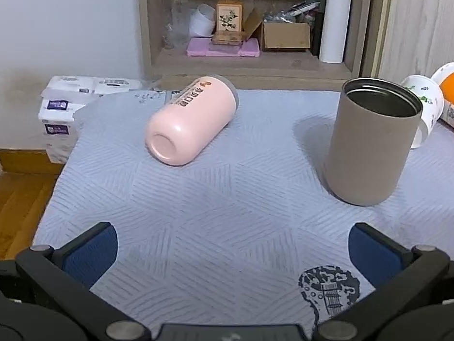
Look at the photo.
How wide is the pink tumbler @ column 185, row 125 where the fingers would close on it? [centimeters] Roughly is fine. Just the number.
6
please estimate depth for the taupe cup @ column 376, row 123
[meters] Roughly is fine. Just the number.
0.28
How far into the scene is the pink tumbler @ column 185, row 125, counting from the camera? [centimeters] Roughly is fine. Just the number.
35
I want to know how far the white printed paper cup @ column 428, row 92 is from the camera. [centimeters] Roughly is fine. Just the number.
41
